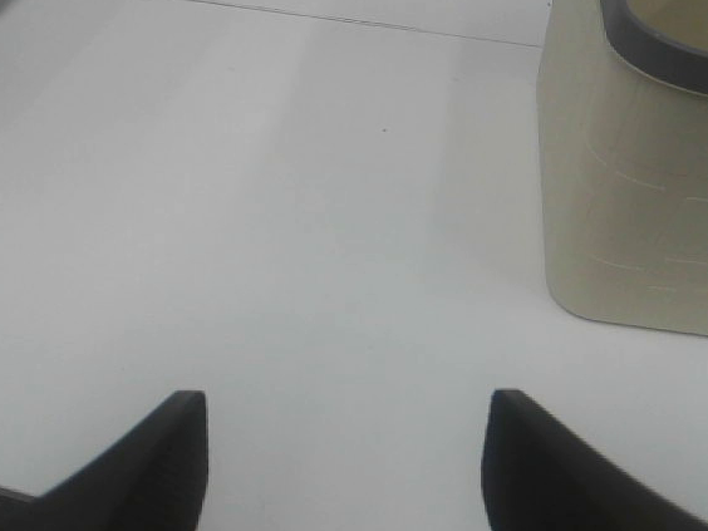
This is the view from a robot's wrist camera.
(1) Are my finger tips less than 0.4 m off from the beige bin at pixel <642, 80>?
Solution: yes
